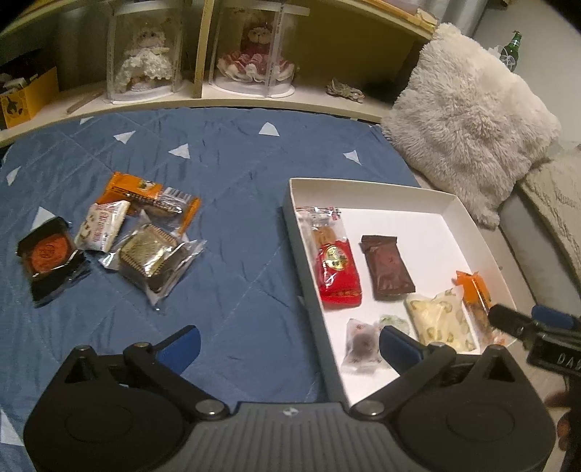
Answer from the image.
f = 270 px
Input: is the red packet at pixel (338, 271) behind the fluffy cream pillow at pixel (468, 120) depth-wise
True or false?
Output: false
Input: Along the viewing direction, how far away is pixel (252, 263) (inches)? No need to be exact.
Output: 12 inches from the camera.
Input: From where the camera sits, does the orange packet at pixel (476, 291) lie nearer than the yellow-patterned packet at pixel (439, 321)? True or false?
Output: false
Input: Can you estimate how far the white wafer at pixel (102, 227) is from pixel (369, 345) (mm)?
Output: Around 313 millimetres.
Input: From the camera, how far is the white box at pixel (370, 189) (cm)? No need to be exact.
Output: The white box at pixel (370, 189) sits about 37 centimetres away.
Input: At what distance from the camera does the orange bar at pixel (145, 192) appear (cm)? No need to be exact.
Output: Close to 28 centimetres.
